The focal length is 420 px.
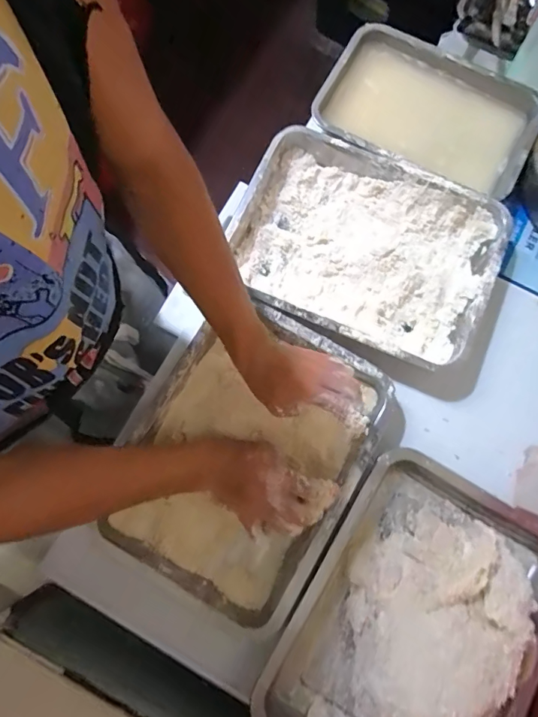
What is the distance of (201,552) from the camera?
0.519m

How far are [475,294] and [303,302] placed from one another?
226mm

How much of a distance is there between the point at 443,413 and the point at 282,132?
1.460 feet

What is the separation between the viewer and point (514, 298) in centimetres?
59.6

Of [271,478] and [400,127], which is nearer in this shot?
[271,478]

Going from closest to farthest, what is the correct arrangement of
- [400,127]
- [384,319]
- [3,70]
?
[3,70]
[384,319]
[400,127]

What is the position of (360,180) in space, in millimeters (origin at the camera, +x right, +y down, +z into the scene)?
(133, -260, 616)

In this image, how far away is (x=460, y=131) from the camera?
0.643 m

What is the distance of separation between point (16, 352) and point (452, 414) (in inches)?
19.84

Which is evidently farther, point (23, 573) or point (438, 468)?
point (23, 573)

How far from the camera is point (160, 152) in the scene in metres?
0.364

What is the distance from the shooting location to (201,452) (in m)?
0.482

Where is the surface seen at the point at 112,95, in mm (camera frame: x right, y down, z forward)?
(-120, -202, 324)

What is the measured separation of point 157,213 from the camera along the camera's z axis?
40.7cm

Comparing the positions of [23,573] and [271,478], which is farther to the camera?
[23,573]

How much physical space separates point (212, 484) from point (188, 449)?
4.7cm

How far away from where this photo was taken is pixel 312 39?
1.413 meters

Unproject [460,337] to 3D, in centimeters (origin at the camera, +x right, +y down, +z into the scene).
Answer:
(24.8, -2.7, 54.7)

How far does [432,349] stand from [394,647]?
35.3cm

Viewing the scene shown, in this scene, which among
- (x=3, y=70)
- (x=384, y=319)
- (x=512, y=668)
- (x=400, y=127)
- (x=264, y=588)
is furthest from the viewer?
(x=400, y=127)

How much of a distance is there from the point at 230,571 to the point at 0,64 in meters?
0.513

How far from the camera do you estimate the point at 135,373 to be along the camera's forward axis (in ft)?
2.090

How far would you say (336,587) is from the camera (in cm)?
52.1
